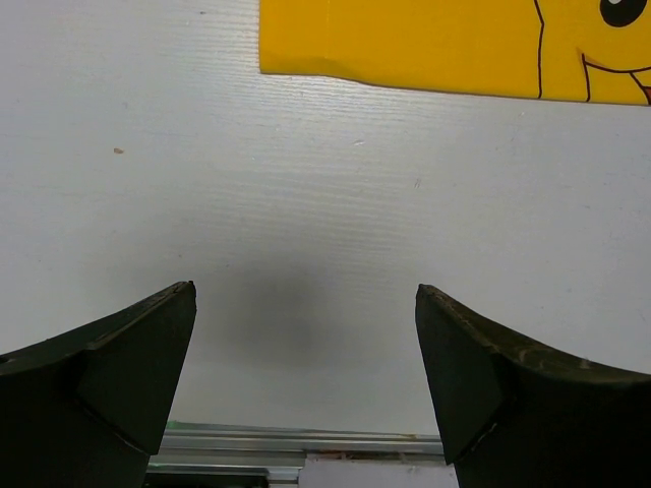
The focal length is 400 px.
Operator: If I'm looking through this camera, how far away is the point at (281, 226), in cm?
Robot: 27.8 cm
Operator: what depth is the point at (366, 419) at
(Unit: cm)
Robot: 32.2 cm
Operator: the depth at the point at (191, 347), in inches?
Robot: 11.8 in
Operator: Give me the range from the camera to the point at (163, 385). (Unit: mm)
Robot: 120 mm
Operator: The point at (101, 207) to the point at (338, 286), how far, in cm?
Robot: 17.3 cm
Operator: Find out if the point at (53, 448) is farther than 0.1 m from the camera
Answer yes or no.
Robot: no
